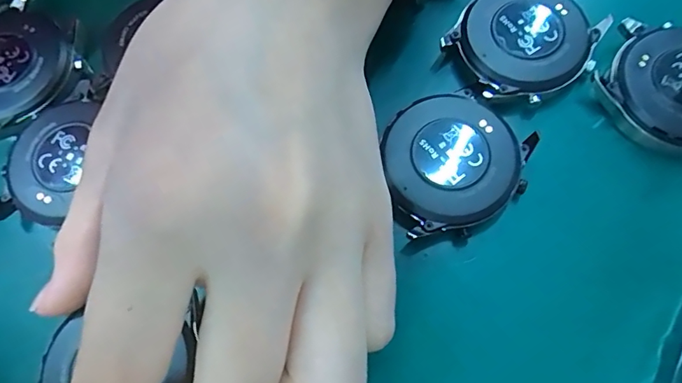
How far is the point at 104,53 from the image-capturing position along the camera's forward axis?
0.170 metres

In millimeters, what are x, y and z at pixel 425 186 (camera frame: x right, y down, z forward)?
(26, -2, 143)

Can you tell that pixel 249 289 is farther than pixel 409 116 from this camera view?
No

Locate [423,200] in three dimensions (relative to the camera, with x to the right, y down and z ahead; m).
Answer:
(0.025, 0.003, 0.142)

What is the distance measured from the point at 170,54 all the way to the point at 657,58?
0.499 feet

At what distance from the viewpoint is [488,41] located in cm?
16.0

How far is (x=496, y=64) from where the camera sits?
15.5 cm

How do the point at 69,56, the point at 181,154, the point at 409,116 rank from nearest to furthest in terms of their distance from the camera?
the point at 181,154, the point at 409,116, the point at 69,56

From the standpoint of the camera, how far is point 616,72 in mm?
157

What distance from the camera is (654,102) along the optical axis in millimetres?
148

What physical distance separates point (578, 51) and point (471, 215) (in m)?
0.073

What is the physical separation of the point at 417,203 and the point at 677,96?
3.62 inches

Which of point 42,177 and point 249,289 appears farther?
point 42,177

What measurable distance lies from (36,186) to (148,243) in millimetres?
91

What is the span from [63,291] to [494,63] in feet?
0.489

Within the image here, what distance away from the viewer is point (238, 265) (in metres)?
0.092

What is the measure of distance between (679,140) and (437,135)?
7.6 cm

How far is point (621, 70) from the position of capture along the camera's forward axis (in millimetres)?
156

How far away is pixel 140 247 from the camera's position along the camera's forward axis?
0.087 metres

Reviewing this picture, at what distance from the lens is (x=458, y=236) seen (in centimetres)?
14.4

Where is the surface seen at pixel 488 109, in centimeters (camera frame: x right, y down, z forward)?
(4.8, -2.7, 15.2)

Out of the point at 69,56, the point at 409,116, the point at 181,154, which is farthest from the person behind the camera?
the point at 69,56

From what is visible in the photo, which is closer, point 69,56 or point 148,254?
point 148,254
